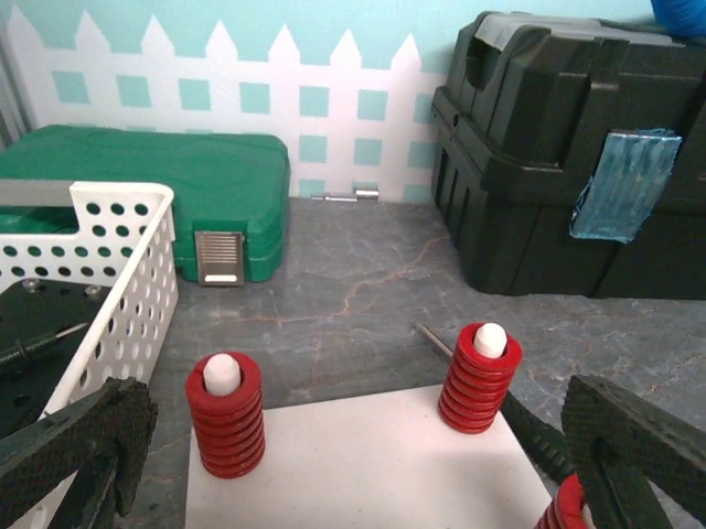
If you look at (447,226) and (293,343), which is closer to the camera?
(293,343)

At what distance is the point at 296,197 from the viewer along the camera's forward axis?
468 mm

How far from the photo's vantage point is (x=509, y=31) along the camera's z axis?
293mm

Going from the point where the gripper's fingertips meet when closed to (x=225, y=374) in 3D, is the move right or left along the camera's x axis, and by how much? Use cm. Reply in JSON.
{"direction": "left", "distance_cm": 5.5}

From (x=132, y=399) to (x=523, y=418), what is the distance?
208 millimetres

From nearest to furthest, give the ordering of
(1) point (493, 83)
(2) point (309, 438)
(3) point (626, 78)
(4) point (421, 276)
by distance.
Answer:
(2) point (309, 438), (3) point (626, 78), (1) point (493, 83), (4) point (421, 276)

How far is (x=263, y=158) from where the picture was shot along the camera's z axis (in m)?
0.41

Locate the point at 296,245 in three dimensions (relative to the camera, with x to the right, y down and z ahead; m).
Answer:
(-0.057, -0.022, 0.390)

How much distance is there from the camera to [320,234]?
0.41m

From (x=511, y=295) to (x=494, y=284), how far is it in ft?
0.06

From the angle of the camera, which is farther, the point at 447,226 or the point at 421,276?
the point at 447,226

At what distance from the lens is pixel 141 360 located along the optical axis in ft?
0.76

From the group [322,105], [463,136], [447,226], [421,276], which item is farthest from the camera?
[322,105]

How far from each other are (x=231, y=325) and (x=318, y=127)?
0.847 ft

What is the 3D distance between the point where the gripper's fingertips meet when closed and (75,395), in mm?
122

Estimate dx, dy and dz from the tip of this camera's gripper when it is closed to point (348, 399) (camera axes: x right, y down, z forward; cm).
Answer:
(-0.7, 3.8, 14.1)

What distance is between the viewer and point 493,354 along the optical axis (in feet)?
0.65

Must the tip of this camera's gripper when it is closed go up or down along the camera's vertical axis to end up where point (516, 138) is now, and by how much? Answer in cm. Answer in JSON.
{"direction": "up", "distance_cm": 11.8}

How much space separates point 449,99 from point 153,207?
260 mm

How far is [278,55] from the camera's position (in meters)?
0.42

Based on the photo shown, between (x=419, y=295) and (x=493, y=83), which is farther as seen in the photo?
(x=419, y=295)

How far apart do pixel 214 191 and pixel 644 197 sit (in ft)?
1.03

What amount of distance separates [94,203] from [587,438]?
300 mm

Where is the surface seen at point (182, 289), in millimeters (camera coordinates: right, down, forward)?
(-134, 15, 326)

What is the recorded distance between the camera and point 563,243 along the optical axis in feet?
1.06

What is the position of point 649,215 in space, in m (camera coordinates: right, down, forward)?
(0.207, -0.038, 0.304)

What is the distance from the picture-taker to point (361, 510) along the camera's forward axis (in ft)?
0.62
